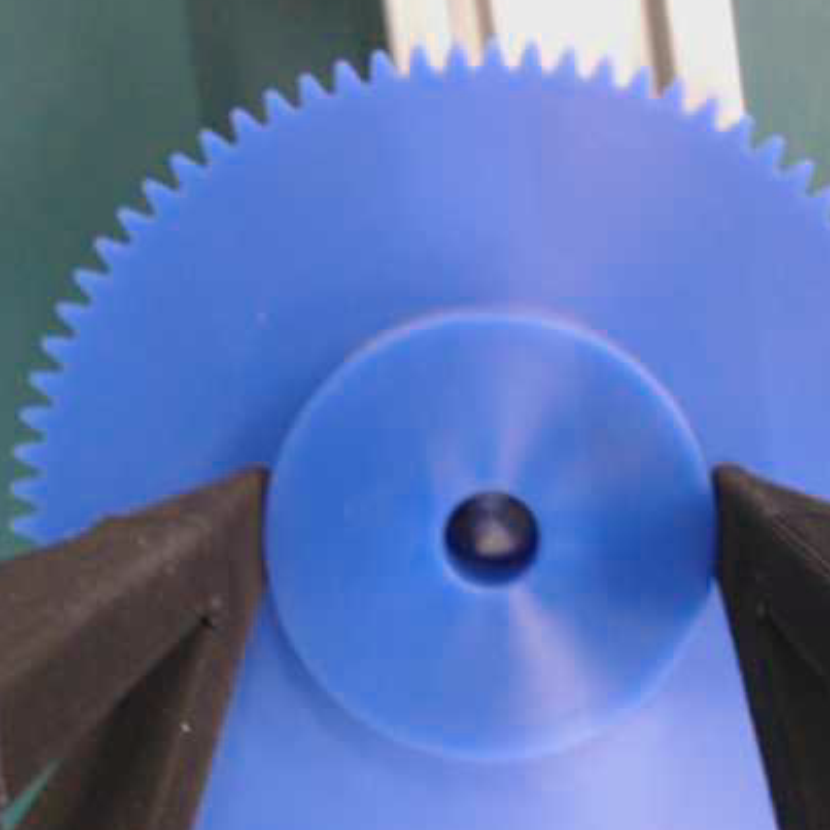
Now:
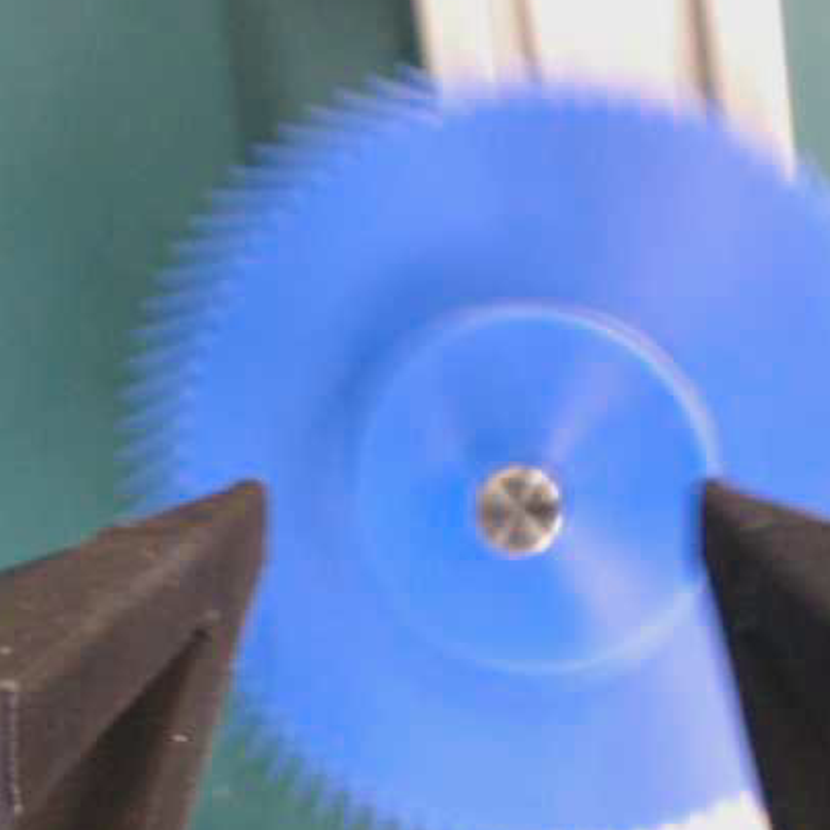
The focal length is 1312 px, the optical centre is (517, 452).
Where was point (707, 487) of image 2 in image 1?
moved
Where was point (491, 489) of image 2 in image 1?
moved
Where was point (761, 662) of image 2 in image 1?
on the gripper
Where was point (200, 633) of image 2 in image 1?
on the gripper
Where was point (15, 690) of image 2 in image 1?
on the gripper
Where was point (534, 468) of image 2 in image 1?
moved
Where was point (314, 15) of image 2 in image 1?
out of view
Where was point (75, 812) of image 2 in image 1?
on the gripper
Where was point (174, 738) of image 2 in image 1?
on the gripper
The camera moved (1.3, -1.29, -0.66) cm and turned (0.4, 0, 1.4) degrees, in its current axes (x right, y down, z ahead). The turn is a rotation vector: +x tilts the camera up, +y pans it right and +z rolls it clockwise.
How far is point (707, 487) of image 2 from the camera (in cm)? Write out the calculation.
Same point in image 1: it moved, so can't triangulate
Estimated depth ~ 15.8 cm
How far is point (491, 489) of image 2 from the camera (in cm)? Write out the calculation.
Same point in image 1: it moved, so can't triangulate
Estimated depth ~ 20.1 cm
